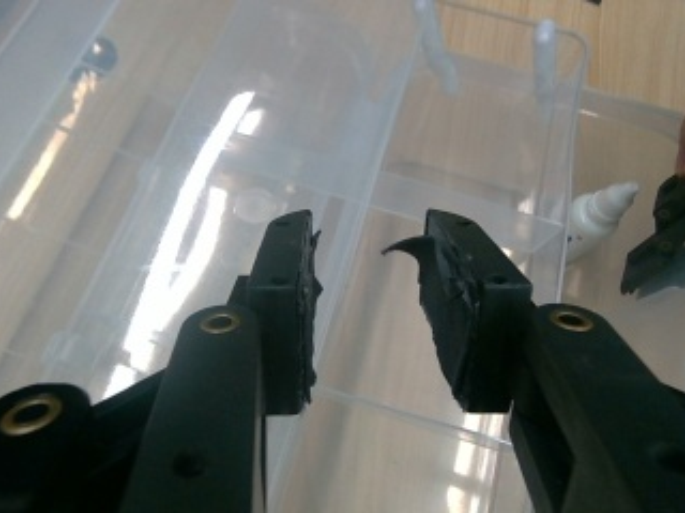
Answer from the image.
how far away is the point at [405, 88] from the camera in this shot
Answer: ~382 millimetres
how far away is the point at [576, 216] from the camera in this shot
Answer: ~286 millimetres
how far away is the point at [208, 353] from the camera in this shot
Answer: ~69 millimetres
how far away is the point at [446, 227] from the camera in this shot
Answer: ~102 millimetres
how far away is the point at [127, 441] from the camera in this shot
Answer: ~64 millimetres
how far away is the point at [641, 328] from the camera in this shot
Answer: ~318 millimetres
